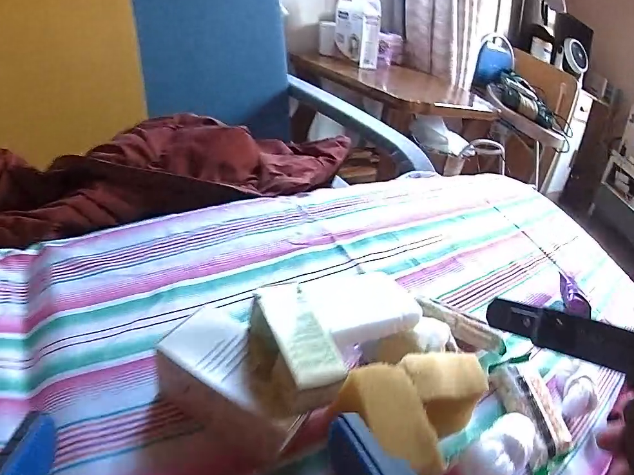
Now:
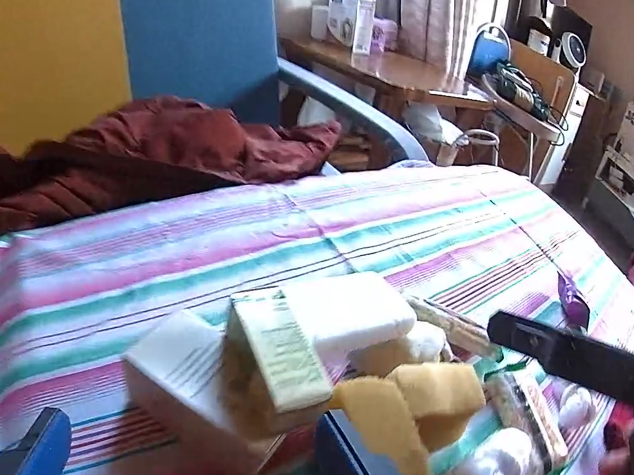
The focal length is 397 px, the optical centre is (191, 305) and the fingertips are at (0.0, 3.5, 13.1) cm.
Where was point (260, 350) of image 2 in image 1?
[281, 337]
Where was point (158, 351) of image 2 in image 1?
[189, 341]
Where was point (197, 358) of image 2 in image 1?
[224, 348]
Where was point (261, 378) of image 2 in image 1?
[283, 362]
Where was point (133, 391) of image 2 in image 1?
[163, 382]
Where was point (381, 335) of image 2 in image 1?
[390, 328]
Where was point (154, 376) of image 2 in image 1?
[185, 364]
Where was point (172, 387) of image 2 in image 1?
[202, 373]
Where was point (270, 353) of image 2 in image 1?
[290, 339]
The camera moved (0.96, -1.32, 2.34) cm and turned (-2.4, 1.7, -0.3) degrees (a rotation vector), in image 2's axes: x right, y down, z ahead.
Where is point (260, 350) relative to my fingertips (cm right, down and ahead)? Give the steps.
Same point in image 1: (281, 337)
Lens distortion: small
Corrected for the turn = (281, 337) rotated by (2.4, -1.7, 0.3) degrees = (268, 321)
Parallax in y = 321 − 350 = -29 px
Pixels from centre = 321 − 305 = 16 px
Depth = (focal length × move down − pixels from centre × move ahead) ÷ parallax = (397 × (-1.32) − 16 × 2.34) ÷ (-29) = (-524.04 − 37.44) ÷ (-29) = -561.48 ÷ (-29) = 19.4 cm
Right of the camera = (x − centre x) × depth ÷ focal length = (260 − 191) × 19.4 ÷ 397 = 3.4 cm
Down from the camera = (y − centre y) × depth ÷ focal length = (350 − 305) × 19.4 ÷ 397 = 2.2 cm
Offset = (right, down, depth) − fingertips = (3.4, 2.2, 19.4) − (0.0, 3.5, 13.1) = (3.4, -1.3, 6.3) cm
Between the fingers? no
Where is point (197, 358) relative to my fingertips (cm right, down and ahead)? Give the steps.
Same point in image 1: (224, 348)
Lens distortion: small
Corrected for the turn = (224, 348) rotated by (2.4, -1.7, 0.3) degrees = (212, 331)
Parallax in y = 331 − 358 = -27 px
Pixels from centre = 331 − 305 = 26 px
Depth = (focal length × move down − pixels from centre × move ahead) ÷ parallax = (397 × (-1.32) − 26 × 2.34) ÷ (-27) = (-524.04 − 60.84) ÷ (-27) = -584.88 ÷ (-27) = 21.7 cm
Right of the camera = (x − centre x) × depth ÷ focal length = (197 − 191) × 21.7 ÷ 397 = 0.3 cm
Down from the camera = (y − centre y) × depth ÷ focal length = (358 − 305) × 21.7 ÷ 397 = 2.9 cm
Offset = (right, down, depth) − fingertips = (0.3, 2.9, 21.7) − (0.0, 3.5, 13.1) = (0.3, -0.6, 8.6) cm
Between the fingers? no
